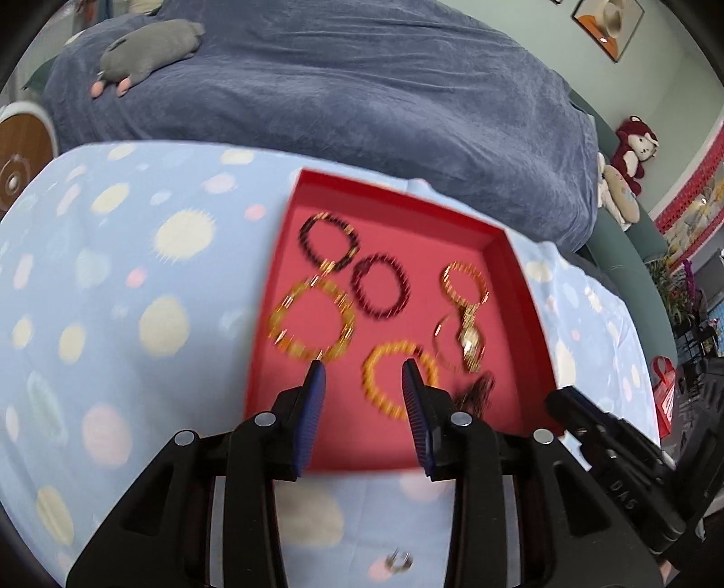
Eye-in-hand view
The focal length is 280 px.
> How far is the gold watch @ (471, 339) from the blue-grey cover @ (362, 82)? (in inches) Reply in plain English.
The straight-line distance between the gold watch @ (471, 339) and the blue-grey cover @ (362, 82) is 35.6 inches.
> Assess if the gold watch @ (471, 339) is at a larger distance from the camera than the blue-grey cover @ (362, 82). Reply YES or NO.
NO.
> Would you say the spot at (297, 171) lies more than 27 inches from where the camera is? Reply YES or NO.
NO.
> Where along the depth axis is the red tray @ (516, 273), counting from the camera? (in inches) Reply in plain English.
The red tray @ (516, 273) is at a depth of 10.7 inches.
> Compute the depth of the spot at (405, 237) in camera coordinates. (in inches) Reply in plain English.
The range from the camera to the spot at (405, 237) is 11.8 inches.
> How much further away from here is the spot at (150, 336) than the spot at (306, 518)? (in inches) Reply in plain English.
With the spot at (306, 518) set to zero depth, the spot at (150, 336) sits at 1.2 inches.
> Who's closer to the camera, the spot at (157, 130) or the spot at (447, 97)? Reply in plain English.
In this photo, of the spot at (157, 130) and the spot at (447, 97), the one closer to the camera is the spot at (157, 130).
